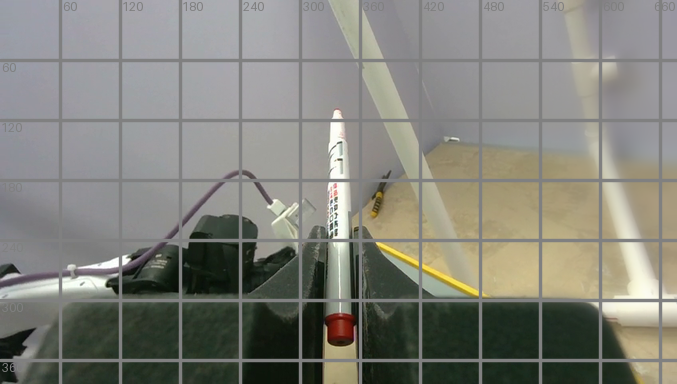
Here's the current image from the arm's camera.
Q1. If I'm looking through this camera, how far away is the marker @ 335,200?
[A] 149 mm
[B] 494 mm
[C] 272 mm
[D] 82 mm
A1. [A]

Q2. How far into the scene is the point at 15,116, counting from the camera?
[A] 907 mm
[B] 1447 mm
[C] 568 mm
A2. [C]

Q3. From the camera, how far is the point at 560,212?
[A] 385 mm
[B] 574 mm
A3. [B]

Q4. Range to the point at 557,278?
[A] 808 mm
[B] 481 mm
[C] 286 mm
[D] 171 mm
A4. [B]

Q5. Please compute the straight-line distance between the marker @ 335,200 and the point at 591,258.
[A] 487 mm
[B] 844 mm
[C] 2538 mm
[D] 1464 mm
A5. [A]

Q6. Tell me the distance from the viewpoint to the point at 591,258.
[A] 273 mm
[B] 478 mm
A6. [B]

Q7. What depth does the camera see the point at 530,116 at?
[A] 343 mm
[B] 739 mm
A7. [B]

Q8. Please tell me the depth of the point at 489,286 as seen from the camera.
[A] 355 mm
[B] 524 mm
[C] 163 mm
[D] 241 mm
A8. [B]

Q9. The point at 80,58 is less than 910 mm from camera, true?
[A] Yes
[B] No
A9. [A]

